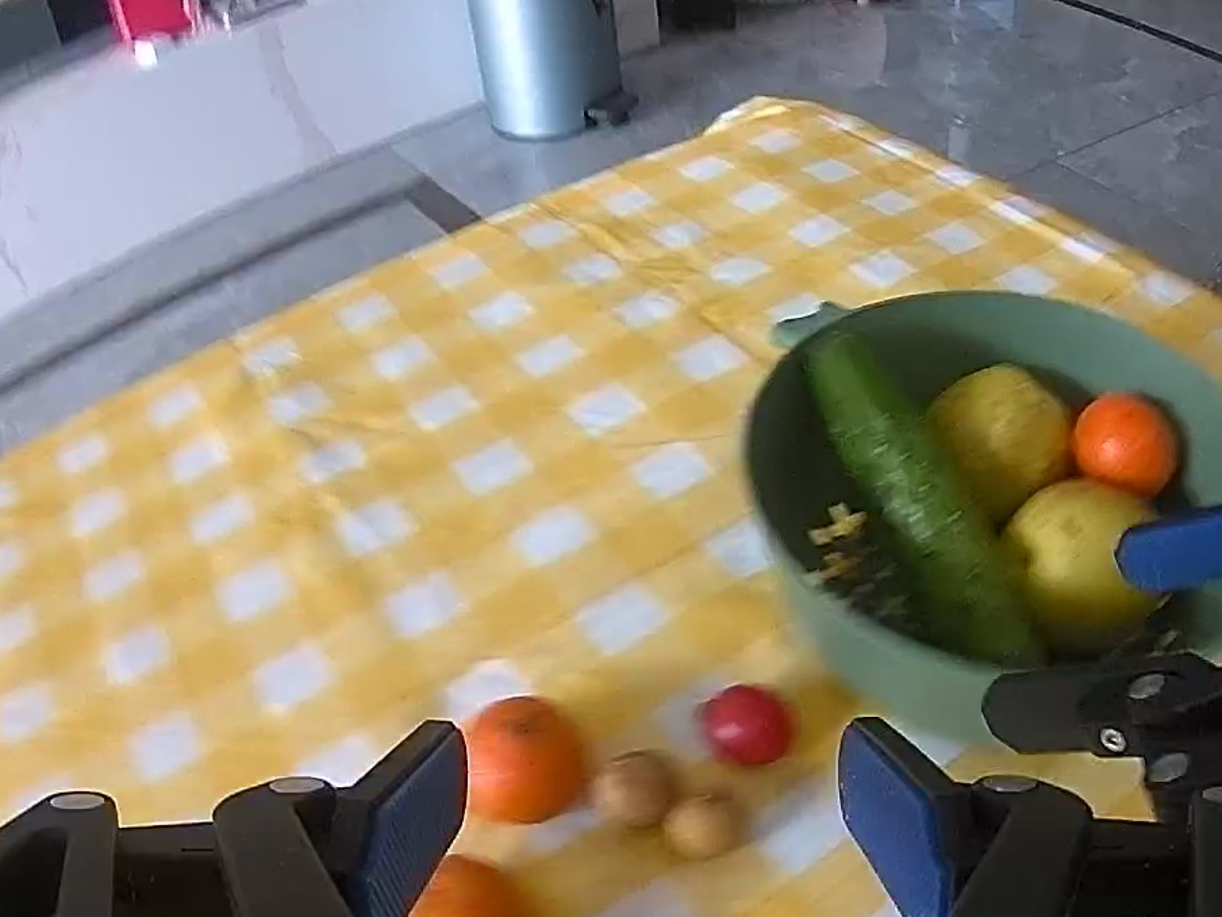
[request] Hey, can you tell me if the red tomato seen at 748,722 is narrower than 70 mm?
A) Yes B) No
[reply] A)
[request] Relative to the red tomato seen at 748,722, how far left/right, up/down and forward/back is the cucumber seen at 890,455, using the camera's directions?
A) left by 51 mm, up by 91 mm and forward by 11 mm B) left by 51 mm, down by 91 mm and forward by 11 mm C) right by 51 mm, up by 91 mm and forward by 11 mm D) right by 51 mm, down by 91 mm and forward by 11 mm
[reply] C)
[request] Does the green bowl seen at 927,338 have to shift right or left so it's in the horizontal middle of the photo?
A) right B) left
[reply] B)
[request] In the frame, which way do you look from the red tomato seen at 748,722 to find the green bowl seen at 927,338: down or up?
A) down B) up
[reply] B)
